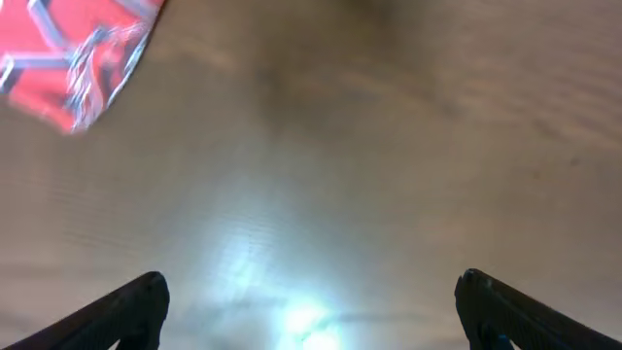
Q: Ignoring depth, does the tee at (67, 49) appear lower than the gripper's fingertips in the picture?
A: No.
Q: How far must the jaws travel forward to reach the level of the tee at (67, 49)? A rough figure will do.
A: 17 cm.
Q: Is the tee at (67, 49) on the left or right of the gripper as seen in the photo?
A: left
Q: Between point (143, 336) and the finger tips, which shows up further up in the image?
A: The finger tips.
